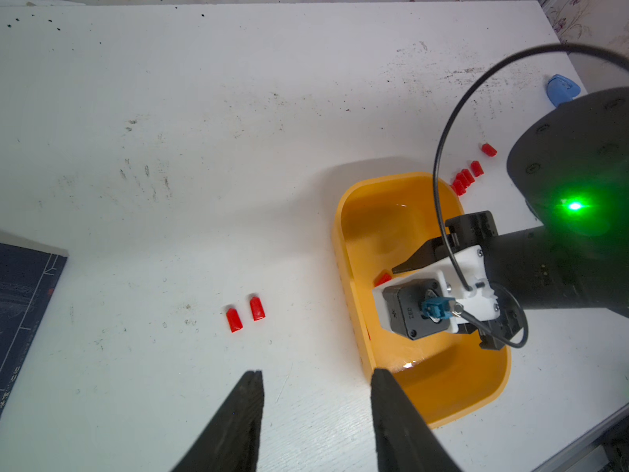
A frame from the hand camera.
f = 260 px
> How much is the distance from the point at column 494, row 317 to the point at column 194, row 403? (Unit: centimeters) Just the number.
29.2
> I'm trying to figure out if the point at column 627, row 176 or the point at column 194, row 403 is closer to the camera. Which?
point at column 627, row 176
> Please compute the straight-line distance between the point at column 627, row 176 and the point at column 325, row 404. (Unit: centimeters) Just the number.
30.3
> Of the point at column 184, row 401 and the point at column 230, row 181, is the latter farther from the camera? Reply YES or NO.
YES
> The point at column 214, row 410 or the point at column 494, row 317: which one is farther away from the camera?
point at column 214, row 410
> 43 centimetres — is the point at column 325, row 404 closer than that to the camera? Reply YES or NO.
YES
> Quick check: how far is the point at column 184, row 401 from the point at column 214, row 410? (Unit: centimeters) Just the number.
3.1
